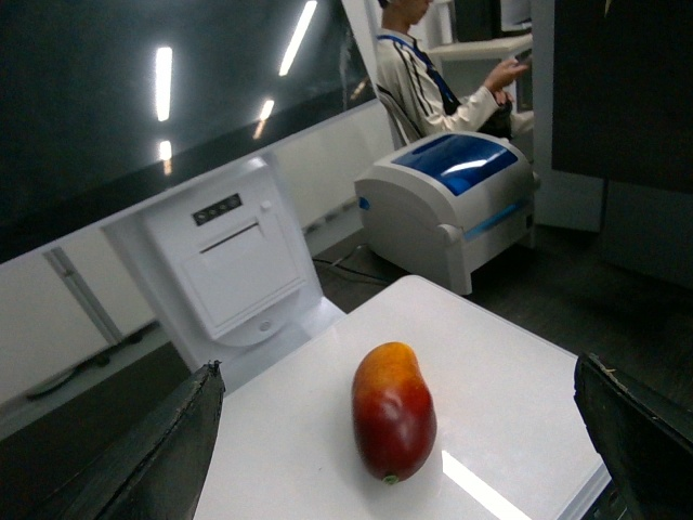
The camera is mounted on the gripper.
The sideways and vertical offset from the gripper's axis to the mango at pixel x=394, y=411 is 0.02 m to the right and 0.18 m down.
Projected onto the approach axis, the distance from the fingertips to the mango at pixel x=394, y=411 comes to 0.14 m.
